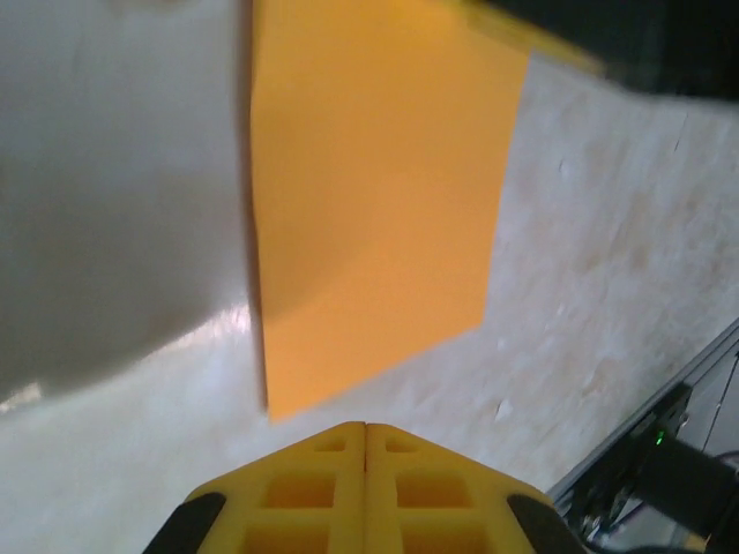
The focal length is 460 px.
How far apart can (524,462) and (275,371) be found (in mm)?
194

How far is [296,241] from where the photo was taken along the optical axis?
118 millimetres

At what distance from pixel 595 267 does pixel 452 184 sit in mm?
129

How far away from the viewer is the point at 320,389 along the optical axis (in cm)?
14.1

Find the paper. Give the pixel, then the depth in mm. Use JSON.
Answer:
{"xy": [370, 197], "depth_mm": 129}

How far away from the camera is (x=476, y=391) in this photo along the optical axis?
200 millimetres

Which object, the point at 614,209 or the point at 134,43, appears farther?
the point at 614,209

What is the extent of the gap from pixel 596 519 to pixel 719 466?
10.3 centimetres

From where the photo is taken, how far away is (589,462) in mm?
337

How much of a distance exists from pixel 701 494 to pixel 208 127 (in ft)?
1.408

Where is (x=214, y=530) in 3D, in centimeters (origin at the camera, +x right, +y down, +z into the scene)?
(-1.8, 3.1, 5.6)

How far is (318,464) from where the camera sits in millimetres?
73

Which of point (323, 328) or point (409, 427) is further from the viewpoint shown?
point (409, 427)

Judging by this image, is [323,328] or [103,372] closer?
[103,372]

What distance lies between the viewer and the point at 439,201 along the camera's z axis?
5.76 inches

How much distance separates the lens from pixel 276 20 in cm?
9.7

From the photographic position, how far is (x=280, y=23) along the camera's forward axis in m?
0.098

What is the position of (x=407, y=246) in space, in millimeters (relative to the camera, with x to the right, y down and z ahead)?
(14, -11, 144)
